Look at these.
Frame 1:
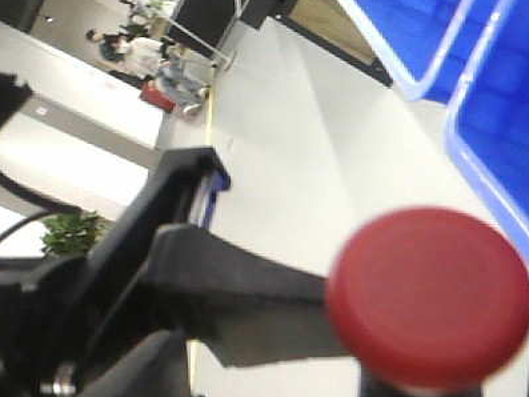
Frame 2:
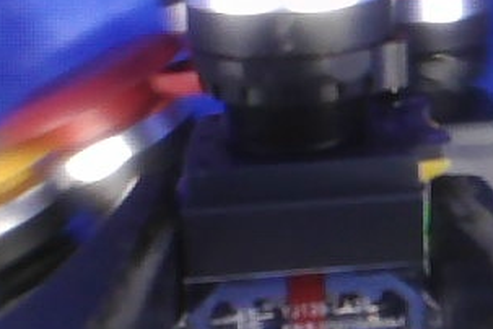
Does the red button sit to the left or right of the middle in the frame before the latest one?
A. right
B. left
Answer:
A.
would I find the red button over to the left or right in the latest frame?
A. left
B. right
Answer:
A.
